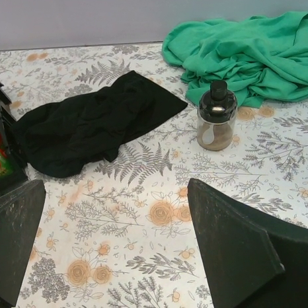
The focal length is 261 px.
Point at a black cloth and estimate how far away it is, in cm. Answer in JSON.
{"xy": [98, 123], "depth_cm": 51.2}
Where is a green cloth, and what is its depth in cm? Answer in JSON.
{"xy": [250, 50], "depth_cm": 49.2}
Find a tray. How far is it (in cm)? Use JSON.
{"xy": [6, 117], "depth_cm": 61.0}
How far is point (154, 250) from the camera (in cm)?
42.1
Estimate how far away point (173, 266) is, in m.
0.402
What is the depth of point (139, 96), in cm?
53.0
